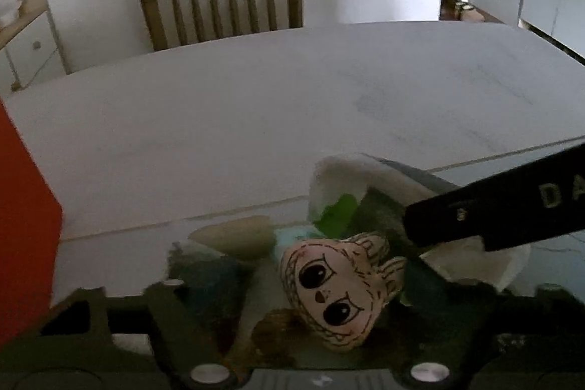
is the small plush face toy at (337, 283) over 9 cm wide Nope.
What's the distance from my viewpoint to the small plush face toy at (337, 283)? 14.7 cm.
